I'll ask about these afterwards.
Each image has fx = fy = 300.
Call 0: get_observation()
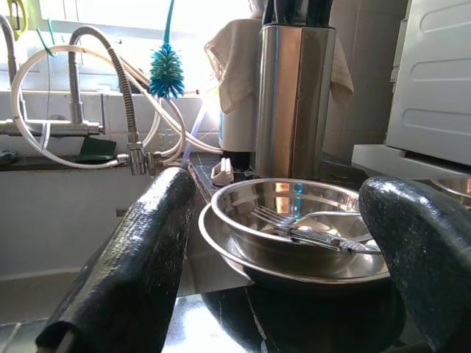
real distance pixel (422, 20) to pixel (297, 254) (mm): 561
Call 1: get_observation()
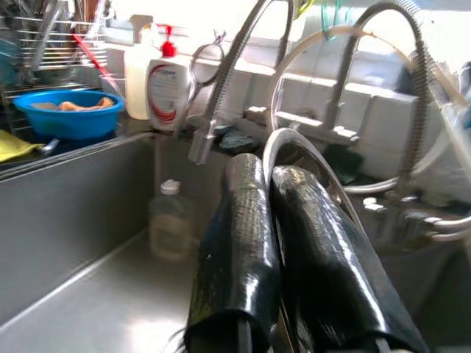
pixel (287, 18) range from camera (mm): 422
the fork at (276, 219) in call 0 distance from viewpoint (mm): 288
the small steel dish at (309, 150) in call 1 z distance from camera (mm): 172
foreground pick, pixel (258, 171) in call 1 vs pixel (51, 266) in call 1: pixel (258, 171) in call 1
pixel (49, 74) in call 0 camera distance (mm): 560
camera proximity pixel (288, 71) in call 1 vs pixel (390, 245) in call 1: pixel (390, 245) in call 1
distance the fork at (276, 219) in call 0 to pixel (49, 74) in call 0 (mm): 538
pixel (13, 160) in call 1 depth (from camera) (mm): 409
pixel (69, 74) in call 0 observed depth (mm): 537
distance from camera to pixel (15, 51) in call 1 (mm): 573
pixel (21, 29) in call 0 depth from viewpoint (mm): 532
